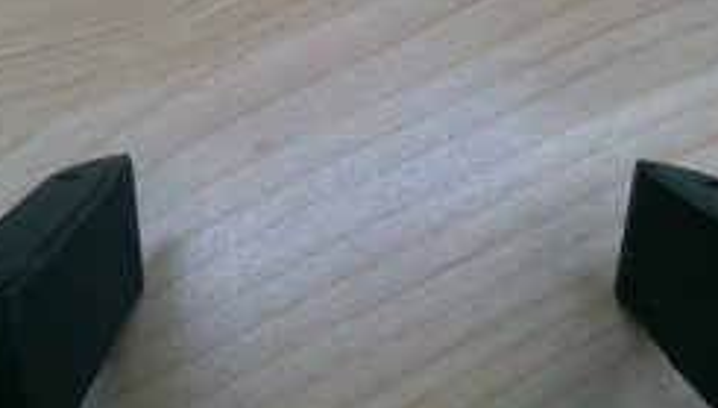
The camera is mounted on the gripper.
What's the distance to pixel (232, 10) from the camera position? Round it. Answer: 13cm or so.
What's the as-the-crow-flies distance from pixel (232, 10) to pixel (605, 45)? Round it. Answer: About 8cm.
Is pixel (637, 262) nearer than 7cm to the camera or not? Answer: No.
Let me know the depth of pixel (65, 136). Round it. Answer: About 11cm.
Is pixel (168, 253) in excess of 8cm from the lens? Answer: Yes.
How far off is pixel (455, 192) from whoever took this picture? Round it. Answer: About 11cm from the camera.
